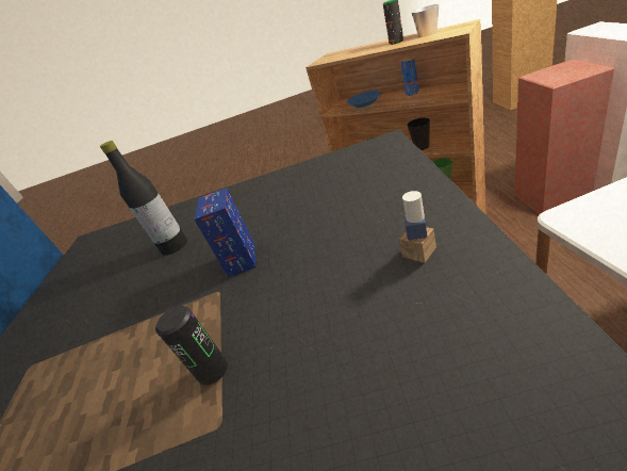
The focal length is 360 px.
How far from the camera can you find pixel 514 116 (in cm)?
236.5

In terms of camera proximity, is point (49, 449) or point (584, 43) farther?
point (584, 43)

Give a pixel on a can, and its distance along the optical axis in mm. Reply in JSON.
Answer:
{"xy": [192, 344], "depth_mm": 516}

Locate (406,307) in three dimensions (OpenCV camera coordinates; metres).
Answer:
(0.149, 0.116, 0.574)

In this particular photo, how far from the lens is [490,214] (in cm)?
166.1

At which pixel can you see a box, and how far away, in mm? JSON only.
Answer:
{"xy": [226, 232], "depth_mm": 723}

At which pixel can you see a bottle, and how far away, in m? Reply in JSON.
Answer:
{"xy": [146, 204], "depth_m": 0.862}

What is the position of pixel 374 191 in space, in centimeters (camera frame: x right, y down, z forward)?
(15.1, -11.0, 89.1)

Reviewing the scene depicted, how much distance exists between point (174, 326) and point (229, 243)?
26.6 centimetres

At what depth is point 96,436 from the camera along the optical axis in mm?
554

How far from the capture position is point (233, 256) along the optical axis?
0.756 metres

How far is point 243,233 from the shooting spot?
2.538ft

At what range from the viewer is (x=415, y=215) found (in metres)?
0.603

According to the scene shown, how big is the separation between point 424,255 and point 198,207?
45.3 cm

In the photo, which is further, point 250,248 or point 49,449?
point 250,248

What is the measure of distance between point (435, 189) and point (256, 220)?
459mm

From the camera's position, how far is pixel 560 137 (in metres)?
1.342

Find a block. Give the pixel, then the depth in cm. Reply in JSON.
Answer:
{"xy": [418, 246], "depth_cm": 62.4}

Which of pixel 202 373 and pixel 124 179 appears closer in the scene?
pixel 202 373

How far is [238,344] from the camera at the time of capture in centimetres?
61.8

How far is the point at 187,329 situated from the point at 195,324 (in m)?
0.016
